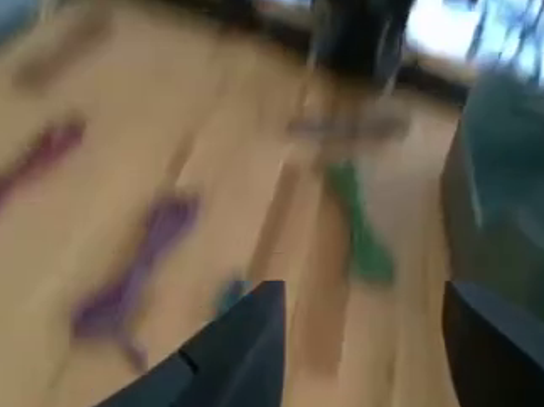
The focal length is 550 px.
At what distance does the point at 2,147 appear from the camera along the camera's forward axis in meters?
0.479

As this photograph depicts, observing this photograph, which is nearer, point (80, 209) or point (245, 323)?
point (245, 323)

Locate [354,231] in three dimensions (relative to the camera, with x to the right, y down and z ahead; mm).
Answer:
(77, 26, 498)

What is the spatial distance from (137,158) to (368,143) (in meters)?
0.254

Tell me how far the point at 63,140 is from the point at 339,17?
0.364 metres

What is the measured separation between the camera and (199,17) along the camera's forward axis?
0.716 metres

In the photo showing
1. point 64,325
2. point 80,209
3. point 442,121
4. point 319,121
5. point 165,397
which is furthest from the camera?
point 442,121

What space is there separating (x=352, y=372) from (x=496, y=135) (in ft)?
1.231

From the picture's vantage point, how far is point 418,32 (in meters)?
0.797

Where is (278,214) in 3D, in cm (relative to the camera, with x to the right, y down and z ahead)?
(0.7, 1.0, 50.0)

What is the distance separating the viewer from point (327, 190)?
1.765ft

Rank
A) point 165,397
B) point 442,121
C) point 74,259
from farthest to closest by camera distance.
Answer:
point 442,121
point 74,259
point 165,397

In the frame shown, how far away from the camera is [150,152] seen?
518 millimetres

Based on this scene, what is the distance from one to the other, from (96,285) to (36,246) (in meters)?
0.056

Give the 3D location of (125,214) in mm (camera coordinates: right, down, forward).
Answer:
(-118, 9, 458)

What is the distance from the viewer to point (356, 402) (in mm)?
384

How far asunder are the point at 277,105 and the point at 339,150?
0.300 ft

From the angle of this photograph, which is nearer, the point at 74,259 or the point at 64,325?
the point at 64,325

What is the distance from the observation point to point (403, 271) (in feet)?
1.589

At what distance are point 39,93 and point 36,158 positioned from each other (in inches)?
3.68

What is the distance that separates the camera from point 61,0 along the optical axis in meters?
0.666

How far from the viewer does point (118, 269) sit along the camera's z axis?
0.418 m

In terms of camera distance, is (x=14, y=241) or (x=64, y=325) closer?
(x=64, y=325)
